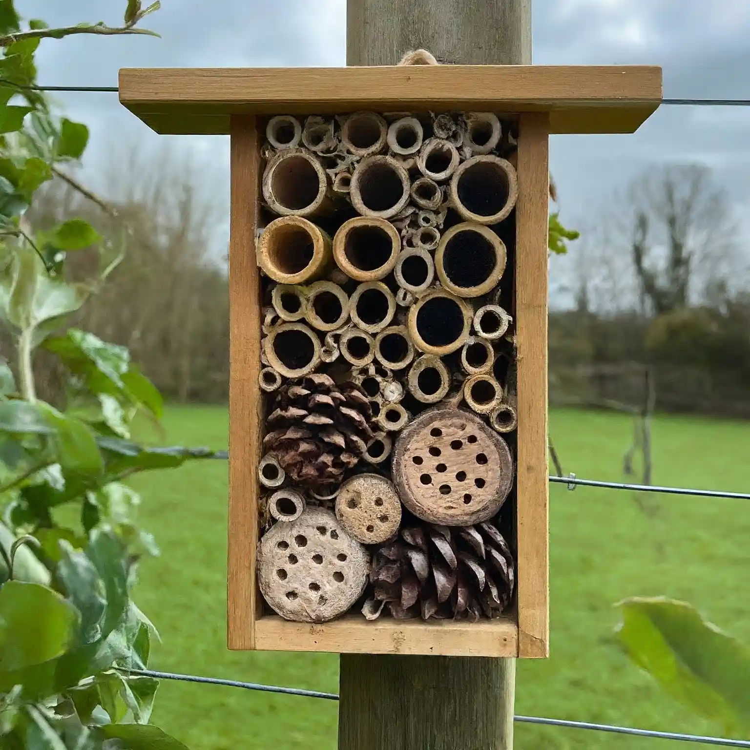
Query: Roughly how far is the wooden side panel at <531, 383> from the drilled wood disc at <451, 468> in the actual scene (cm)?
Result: I get 5.3 cm.
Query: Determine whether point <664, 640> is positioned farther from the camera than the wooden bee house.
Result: No
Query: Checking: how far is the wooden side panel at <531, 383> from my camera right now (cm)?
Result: The depth is 52.3 cm.
